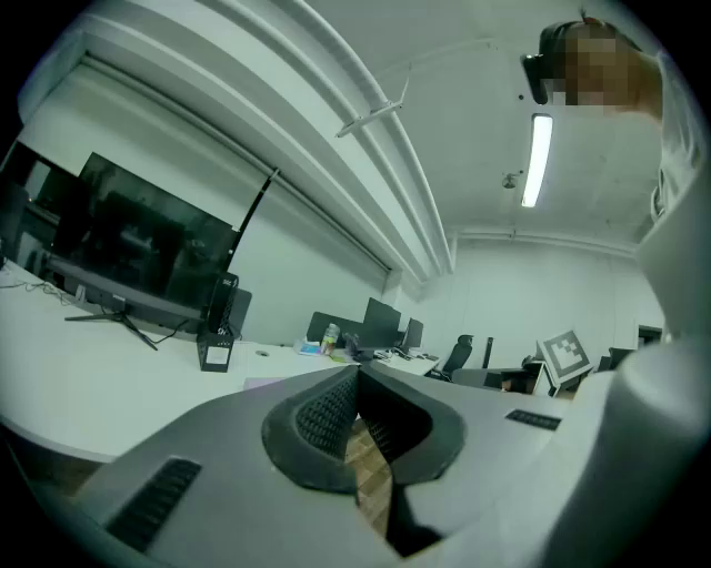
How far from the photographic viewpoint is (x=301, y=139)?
853 millimetres

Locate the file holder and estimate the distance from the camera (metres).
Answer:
(214,340), 0.383 metres

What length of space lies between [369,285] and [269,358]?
1429mm

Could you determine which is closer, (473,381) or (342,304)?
(473,381)

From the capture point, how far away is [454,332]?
236.2 centimetres

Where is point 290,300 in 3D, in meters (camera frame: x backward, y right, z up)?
(-1.178, -0.490, -0.126)

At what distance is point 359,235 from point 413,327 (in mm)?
1159

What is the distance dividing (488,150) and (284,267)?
8.226 feet

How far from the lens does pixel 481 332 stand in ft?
7.02

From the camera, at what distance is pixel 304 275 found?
1253 millimetres

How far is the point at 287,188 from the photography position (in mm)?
1013

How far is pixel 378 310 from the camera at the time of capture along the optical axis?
107.1 centimetres

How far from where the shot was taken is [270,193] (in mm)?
952

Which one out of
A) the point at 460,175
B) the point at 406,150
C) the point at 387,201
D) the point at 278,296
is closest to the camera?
the point at 406,150

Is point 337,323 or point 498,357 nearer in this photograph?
point 337,323

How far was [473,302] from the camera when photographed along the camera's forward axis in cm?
235.6

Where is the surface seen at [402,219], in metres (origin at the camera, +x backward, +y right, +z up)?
(-1.720, 0.494, 0.697)

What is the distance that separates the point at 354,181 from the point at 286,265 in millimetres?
812
